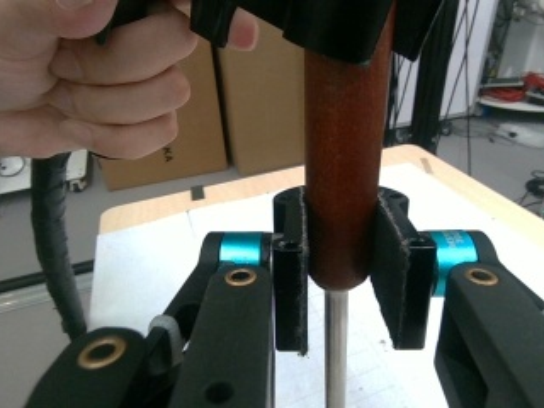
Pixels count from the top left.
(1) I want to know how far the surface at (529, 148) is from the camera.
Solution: about 2.120m
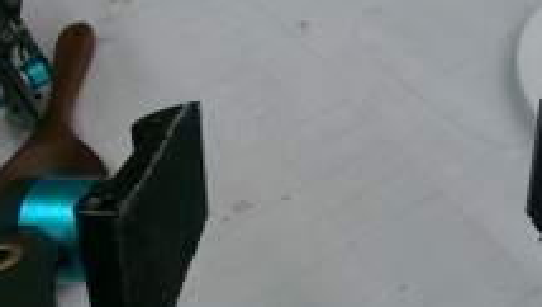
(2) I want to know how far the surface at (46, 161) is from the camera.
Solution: about 0.282m
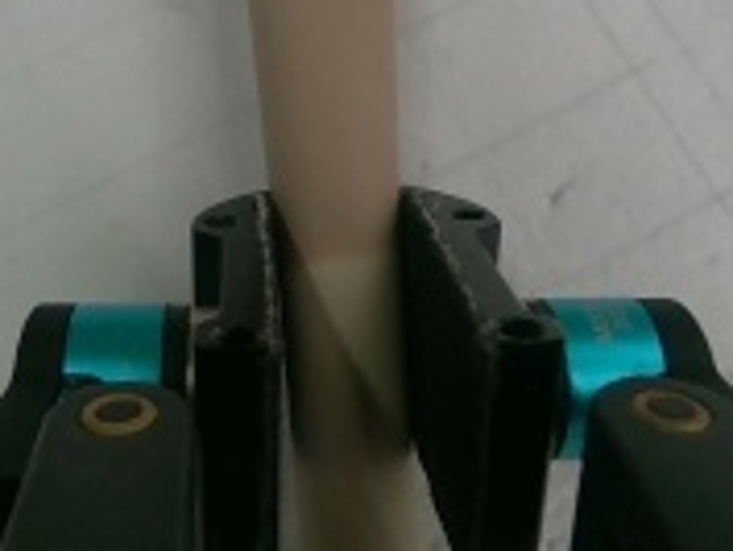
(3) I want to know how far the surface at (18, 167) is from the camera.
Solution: about 0.114m
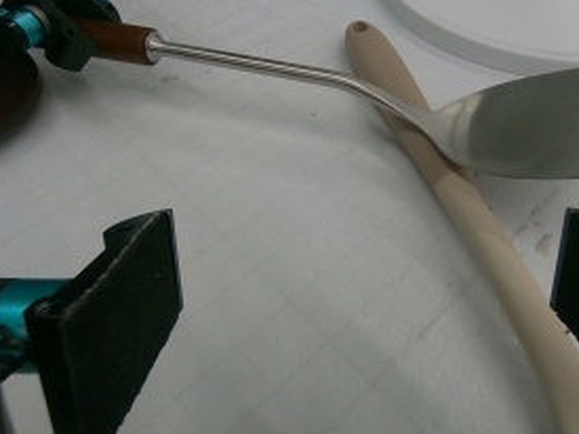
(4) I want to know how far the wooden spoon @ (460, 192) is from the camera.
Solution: about 0.171m
